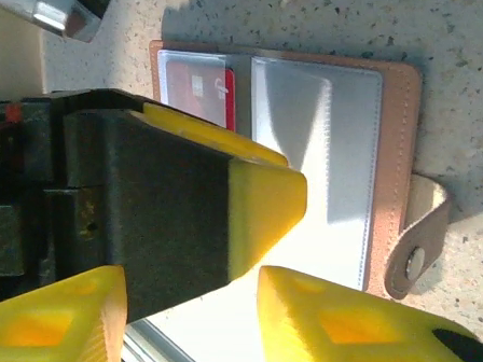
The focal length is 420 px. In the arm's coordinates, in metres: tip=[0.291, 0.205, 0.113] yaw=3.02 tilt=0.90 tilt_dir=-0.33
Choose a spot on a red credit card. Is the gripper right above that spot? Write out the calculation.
Red credit card: at (198, 88)
Where the gripper would land: (398, 175)
Error right in the image ≈ -0.105 m
Error up in the image ≈ 0.016 m
Image right, in the arm's axes = (cos(yaw), sin(yaw)) = (cos(3.02), sin(3.02)) = (-0.993, 0.121)
Image up, in the arm's axes = (-sin(yaw), cos(yaw)) = (-0.121, -0.993)
Move = error right · image right + error up · image up = -0.105 · (-0.993, 0.121) + 0.016 · (-0.121, -0.993) = (0.102, -0.029) m
Target = tip + move = (0.291, 0.205) + (0.102, -0.029) = (0.393, 0.176) m
Distance to move = √(0.102² + (-0.029)²) = 0.106 m
Lined up (within 0.02 m)? 0.106 ≥ 0.02, so no
